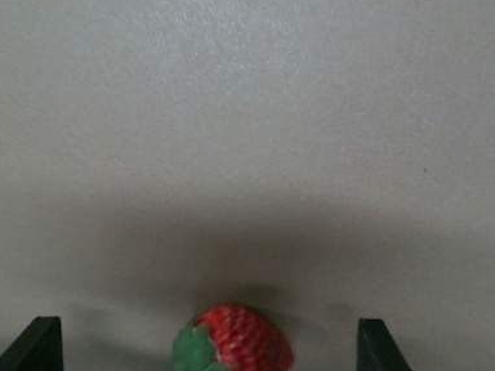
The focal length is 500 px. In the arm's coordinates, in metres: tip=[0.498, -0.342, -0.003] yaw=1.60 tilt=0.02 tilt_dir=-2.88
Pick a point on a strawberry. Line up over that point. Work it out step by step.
Strawberry: at (232, 357)
Spot straight below the gripper: (211, 329)
Gap right in the picture ≈ 0.007 m
Gap up in the picture ≈ -0.003 m
Picture right, in the arm's axes = (cos(yaw), sin(yaw)) = (cos(1.60), sin(1.60)) = (-0.029, 1.000)
Picture up, in the arm's axes = (-sin(yaw), cos(yaw)) = (-1.000, -0.029)
Move = gap right · picture right + gap up · picture up = 0.007 · (-0.029, 1.000) + (-0.003) · (-1.000, -0.029) = (0.003, 0.007) m
New position = tip + move = (0.498, -0.342) + (0.003, 0.007) = (0.501, -0.335) m
Length of the move = √(0.003² + 0.007²) = 0.008 m
Lined up before the move (within 0.02 m)? 0.008 < 0.02, so yes
